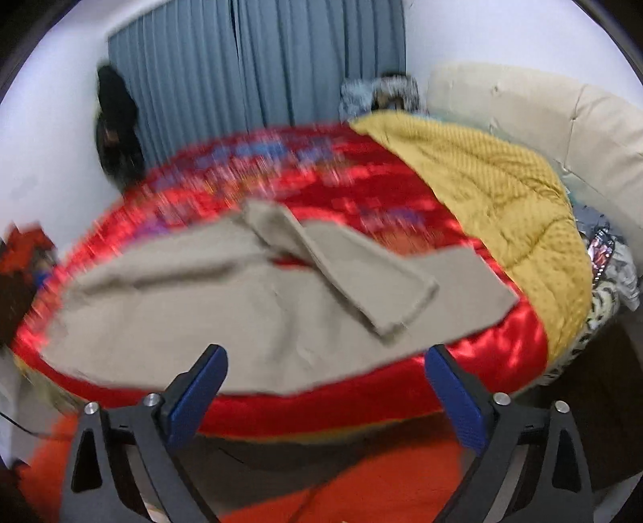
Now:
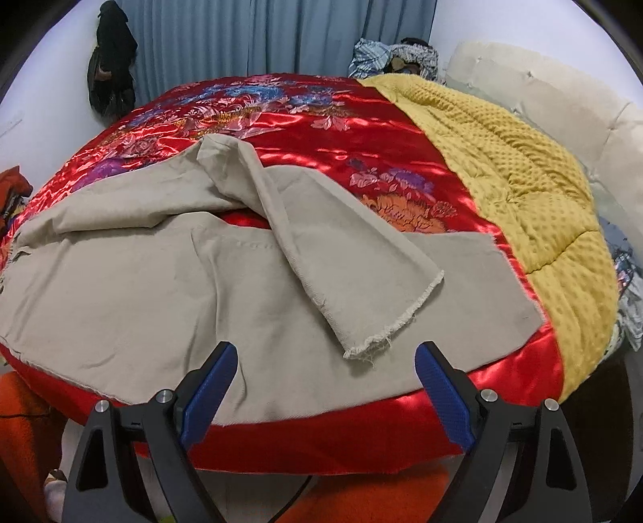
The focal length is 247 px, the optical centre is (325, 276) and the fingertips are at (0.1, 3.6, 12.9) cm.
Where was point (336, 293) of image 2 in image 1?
[367, 299]
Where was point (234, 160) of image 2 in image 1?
[281, 223]
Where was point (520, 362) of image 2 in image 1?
[505, 331]
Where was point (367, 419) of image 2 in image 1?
[399, 372]
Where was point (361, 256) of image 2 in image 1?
[379, 277]
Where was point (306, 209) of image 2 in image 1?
[338, 252]
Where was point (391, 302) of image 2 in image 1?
[402, 301]
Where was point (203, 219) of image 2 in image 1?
[261, 266]
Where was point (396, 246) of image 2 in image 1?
[402, 268]
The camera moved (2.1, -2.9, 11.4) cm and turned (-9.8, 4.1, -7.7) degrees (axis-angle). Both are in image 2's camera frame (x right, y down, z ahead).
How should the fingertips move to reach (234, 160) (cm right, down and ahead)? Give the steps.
Same point in image 1: (281, 223)
Lens distortion: too large to triangulate
Depth by eye ≈ 24.8 cm
Right of the camera ≈ -10.5 cm
Down from the camera ≈ -13.3 cm
Offset = (right, down, depth) - fingertips = (-10.5, -13.3, 24.8) - (0.1, 3.6, 12.9) = (-10.6, -16.9, 11.9) cm
Would closing now pinch that exact spot? no
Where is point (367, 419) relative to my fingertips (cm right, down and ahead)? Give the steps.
Same point in image 1: (399, 372)
Lens distortion: large, but it mostly cancels out here
Without the rotation = (399, 372) rotated by (9.8, -4.1, 7.7) degrees = (367, 332)
Parallax in y = 332 - 419 = -87 px
Pixels from centre = 332 - 276 = 56 px
Depth = (focal length * move down - pixels from centre * move ahead) / parallax = (247 * (-2.9) - 56 * 11.4) / (-87) = (-716.3 - 638.4) / (-87) = -1354.7 / (-87) = 15.6 cm
Right of the camera ≈ 3.1 cm
Down from the camera ≈ 10.5 cm
Offset = (right, down, depth) - fingertips = (3.1, 10.5, 15.6) - (0.1, 3.6, 12.9) = (3.0, 6.9, 2.7) cm
Would closing now pinch that exact spot? no
